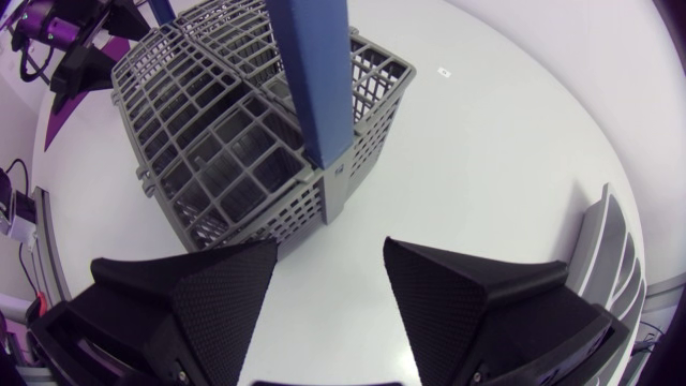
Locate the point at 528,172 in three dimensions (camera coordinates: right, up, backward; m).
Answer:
(0.242, 0.011, -0.231)

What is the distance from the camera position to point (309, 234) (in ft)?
0.661

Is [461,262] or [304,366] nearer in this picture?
[461,262]

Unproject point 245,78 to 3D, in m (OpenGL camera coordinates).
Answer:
(-0.049, 0.058, -0.124)

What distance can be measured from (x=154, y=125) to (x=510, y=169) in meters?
0.337

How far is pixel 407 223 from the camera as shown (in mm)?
210

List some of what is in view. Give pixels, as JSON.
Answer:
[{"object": "basket", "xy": [241, 139]}]

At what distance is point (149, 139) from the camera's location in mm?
107

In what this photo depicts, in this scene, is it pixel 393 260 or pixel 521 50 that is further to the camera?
pixel 521 50

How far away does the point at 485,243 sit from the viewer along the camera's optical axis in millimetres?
201

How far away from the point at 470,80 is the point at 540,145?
139 mm

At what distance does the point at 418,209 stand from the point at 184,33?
0.848 ft

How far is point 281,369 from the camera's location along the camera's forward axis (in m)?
0.160

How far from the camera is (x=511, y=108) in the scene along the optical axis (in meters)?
0.268

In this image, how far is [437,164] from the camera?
0.233 m

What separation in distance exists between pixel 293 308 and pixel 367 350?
7.3cm

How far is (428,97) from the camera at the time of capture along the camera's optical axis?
26.8 cm

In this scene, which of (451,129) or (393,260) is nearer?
(393,260)
